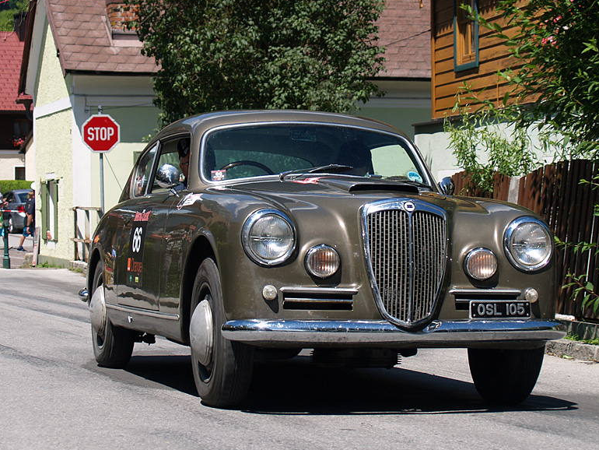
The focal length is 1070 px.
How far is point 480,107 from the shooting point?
17.1 meters

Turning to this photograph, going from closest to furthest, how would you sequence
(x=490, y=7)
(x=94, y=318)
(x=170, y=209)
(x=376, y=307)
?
1. (x=376, y=307)
2. (x=170, y=209)
3. (x=94, y=318)
4. (x=490, y=7)

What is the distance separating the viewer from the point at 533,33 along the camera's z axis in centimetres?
954

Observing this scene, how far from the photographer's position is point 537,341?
20.4ft

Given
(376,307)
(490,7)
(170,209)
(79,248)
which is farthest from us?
(79,248)

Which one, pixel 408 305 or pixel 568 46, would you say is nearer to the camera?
pixel 408 305

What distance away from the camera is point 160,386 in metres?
7.33

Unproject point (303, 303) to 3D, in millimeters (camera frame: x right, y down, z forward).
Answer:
(24, 429, 5865)

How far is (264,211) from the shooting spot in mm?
5956

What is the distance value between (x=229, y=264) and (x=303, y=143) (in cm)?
179

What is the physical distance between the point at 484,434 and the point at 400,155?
9.08 feet

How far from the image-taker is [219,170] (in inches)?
286

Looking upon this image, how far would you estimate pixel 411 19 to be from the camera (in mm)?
29726

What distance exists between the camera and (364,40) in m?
21.5

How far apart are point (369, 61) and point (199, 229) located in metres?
14.7

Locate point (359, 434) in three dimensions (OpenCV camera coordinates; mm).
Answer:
(314, 1090, 5546)

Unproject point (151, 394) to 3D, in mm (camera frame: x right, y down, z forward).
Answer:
(-958, 1094, 6928)

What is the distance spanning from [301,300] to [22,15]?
68758 mm

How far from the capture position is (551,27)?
9292 mm

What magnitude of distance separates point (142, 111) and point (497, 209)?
22.0 m

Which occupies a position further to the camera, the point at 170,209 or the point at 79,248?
the point at 79,248

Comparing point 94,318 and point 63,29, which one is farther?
point 63,29

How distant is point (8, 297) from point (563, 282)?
8.50 metres
